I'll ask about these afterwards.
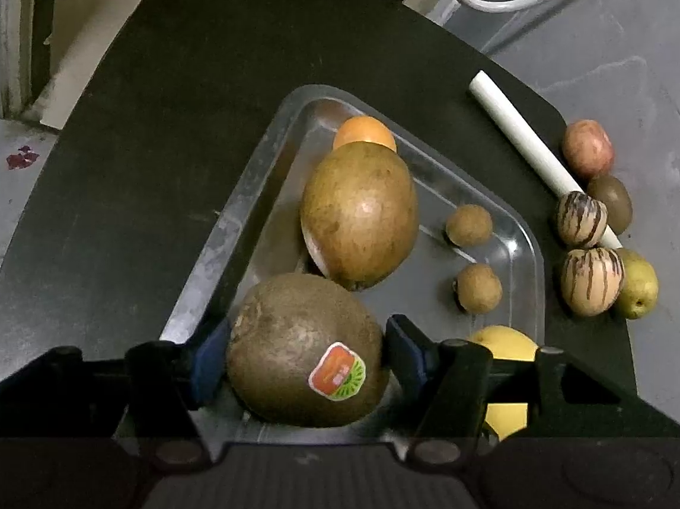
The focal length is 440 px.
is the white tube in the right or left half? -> right
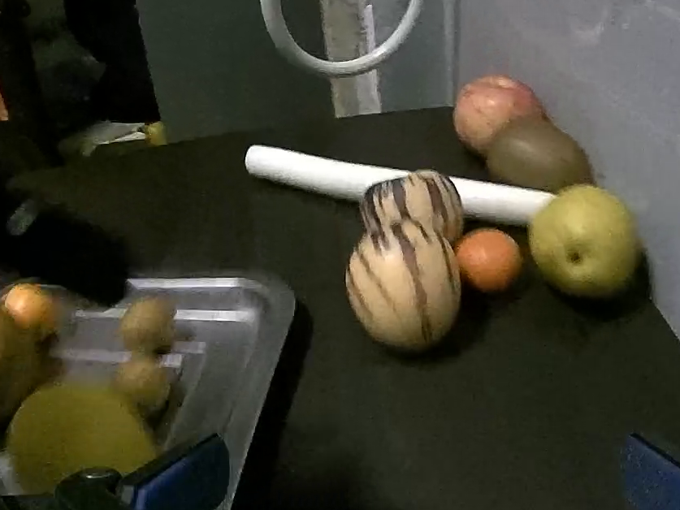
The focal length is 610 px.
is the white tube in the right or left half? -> right
